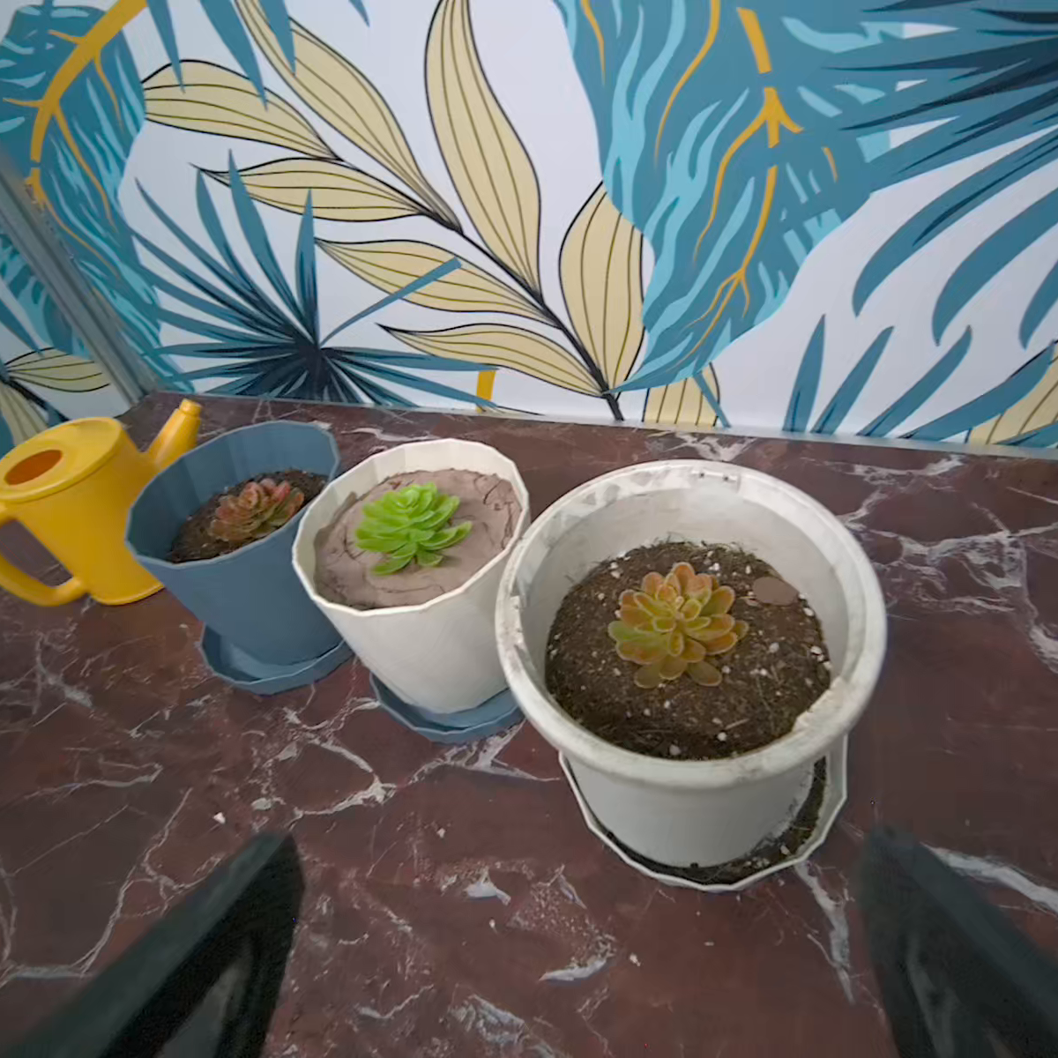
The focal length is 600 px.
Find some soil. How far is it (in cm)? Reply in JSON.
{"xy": [679, 721], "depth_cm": 27.0}
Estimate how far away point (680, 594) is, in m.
0.292
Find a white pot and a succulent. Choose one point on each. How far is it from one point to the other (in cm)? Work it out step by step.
White pot: at (426, 648), depth ≈ 32.1 cm
Succulent: at (673, 626), depth ≈ 27.9 cm
Offset across the image ≈ 12.8 cm
Depth offset = 32.1 − 27.9 = 4.2 cm
Straight-line distance = √(offset across the image² + depth offset²) = √(12.8² + 4.2²) = 13.5 cm
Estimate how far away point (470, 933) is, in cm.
31.1
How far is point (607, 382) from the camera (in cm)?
61.3
